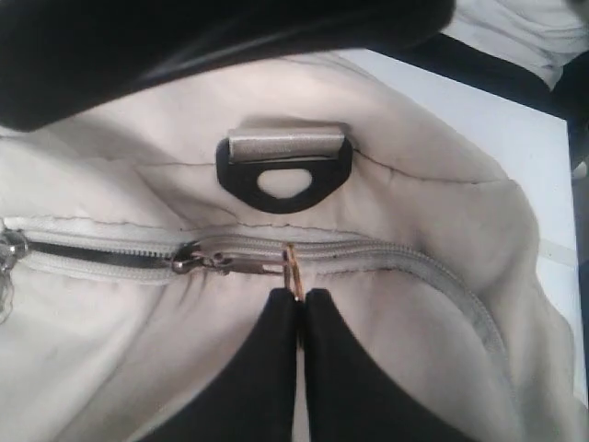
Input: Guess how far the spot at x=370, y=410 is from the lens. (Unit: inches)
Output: 2.6 inches
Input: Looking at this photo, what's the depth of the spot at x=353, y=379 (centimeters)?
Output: 7.6 centimeters
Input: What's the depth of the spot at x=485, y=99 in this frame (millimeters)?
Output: 528 millimeters
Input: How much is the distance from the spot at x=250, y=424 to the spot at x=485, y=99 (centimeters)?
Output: 53.9 centimeters
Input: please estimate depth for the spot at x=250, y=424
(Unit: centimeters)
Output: 6.2 centimeters
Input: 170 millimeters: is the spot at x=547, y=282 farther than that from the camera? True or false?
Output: true
